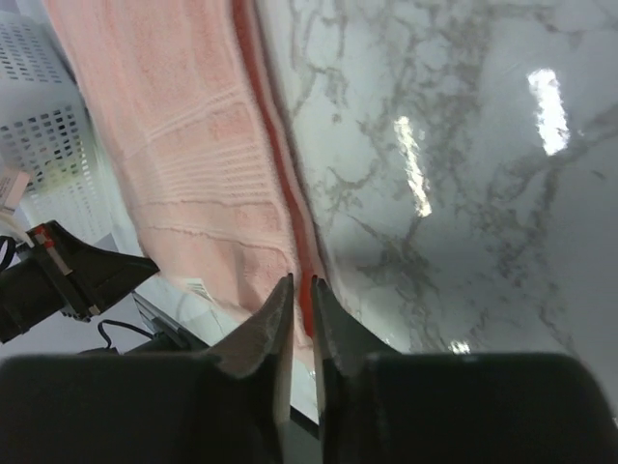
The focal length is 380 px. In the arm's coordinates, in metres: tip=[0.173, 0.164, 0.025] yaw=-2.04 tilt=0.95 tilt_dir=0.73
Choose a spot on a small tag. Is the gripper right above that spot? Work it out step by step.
Small tag: at (14, 179)
Where the gripper would land: (312, 280)
Offset right in the image ≈ -0.308 m
Offset up in the image ≈ -0.037 m (as if seen from straight overhead; perspective puts the point's pixel above the landing spot)
Image right, in the arm's axes = (cos(yaw), sin(yaw)) = (cos(-2.04), sin(-2.04)) = (-0.452, -0.892)
Image up, in the arm's axes = (-sin(yaw), cos(yaw)) = (0.892, -0.452)
Move = offset right × image right + offset up × image up = -0.308 × (-0.452, -0.892) + (-0.037) × (0.892, -0.452) = (0.106, 0.291) m
New position = tip + move = (0.173, 0.164) + (0.106, 0.291) = (0.279, 0.455) m
Distance to move = √(0.106² + 0.291²) = 0.310 m
Lined up (within 0.02 m)? 0.310 ≥ 0.02, so no
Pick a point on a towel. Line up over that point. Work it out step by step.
Towel: at (172, 77)
Where the gripper would land: (312, 280)
Offset right in the image ≈ -0.128 m
Offset up in the image ≈ 0.060 m
Image right, in the arm's axes = (cos(yaw), sin(yaw)) = (cos(-2.04), sin(-2.04)) = (-0.452, -0.892)
Image up, in the arm's axes = (-sin(yaw), cos(yaw)) = (0.892, -0.452)
Move = offset right × image right + offset up × image up = -0.128 × (-0.452, -0.892) + 0.060 × (0.892, -0.452) = (0.111, 0.087) m
New position = tip + move = (0.173, 0.164) + (0.111, 0.087) = (0.284, 0.251) m
Distance to move = √(0.111² + 0.087²) = 0.141 m
Lined up to begin with (within 0.02 m)? 0.141 ≥ 0.02, so no
